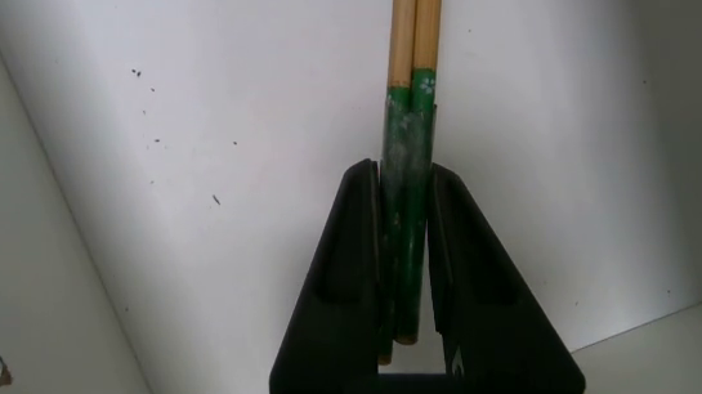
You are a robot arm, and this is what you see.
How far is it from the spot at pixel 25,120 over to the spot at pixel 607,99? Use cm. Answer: Straight line: 24.4 centimeters.
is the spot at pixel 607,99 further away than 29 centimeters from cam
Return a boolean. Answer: false
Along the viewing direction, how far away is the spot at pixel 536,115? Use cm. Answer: Depth: 18.2 centimeters.
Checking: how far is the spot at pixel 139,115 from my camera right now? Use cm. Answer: 17.5 centimeters.
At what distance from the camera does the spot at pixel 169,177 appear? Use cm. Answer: Its depth is about 17.9 centimeters.
